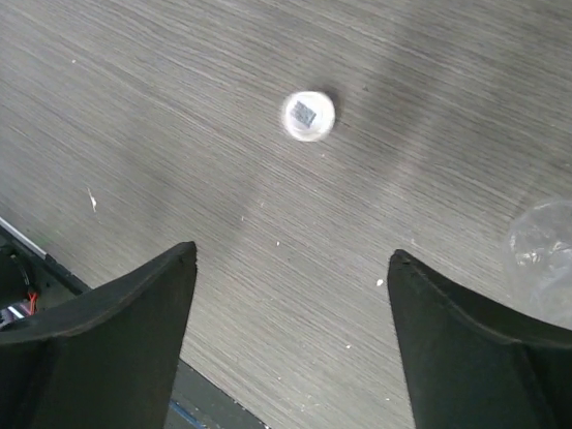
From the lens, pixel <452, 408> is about 86 mm away.
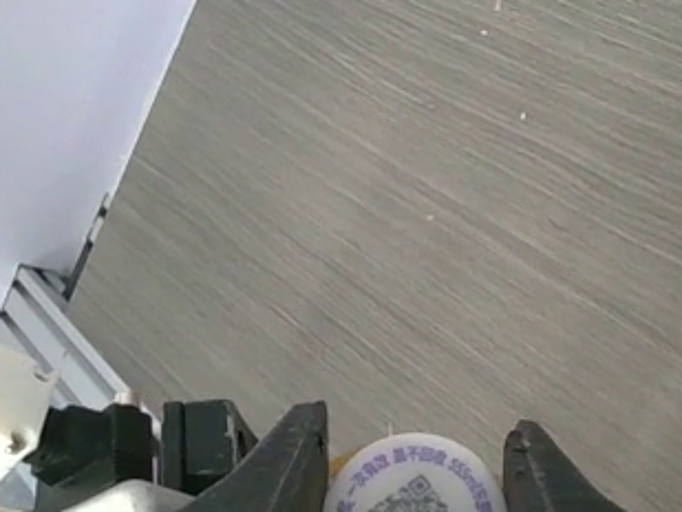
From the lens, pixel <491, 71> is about 455 mm away.
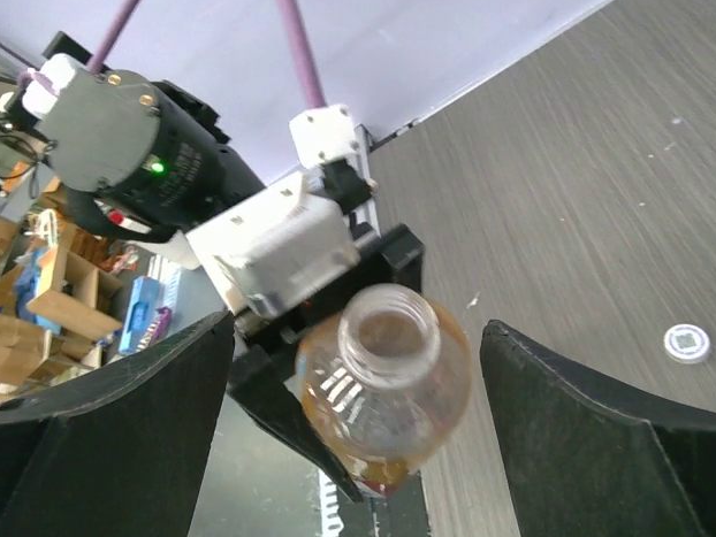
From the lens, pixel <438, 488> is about 427 mm away.
